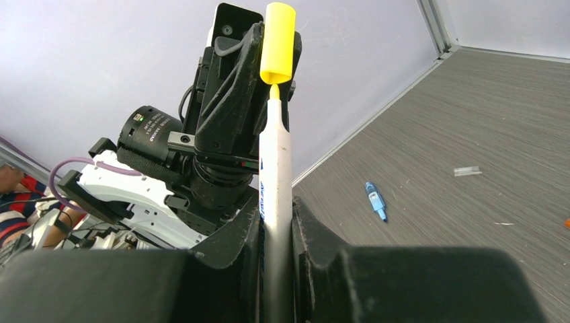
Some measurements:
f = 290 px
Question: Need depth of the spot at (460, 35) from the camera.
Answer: About 0.778 m

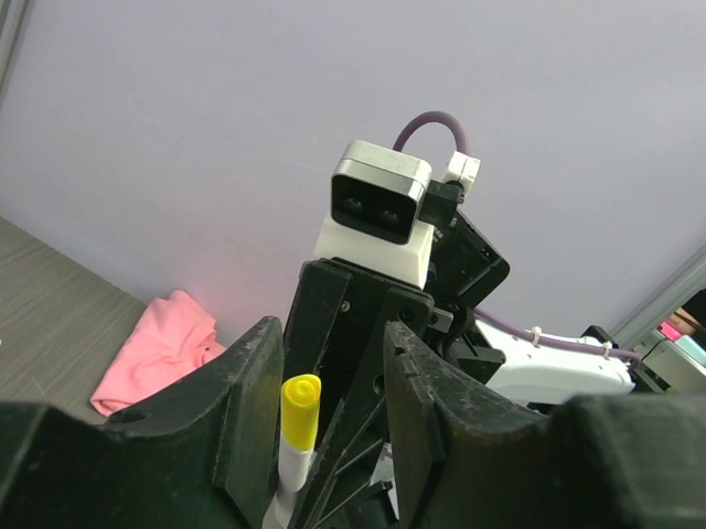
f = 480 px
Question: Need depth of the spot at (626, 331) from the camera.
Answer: About 0.763 m

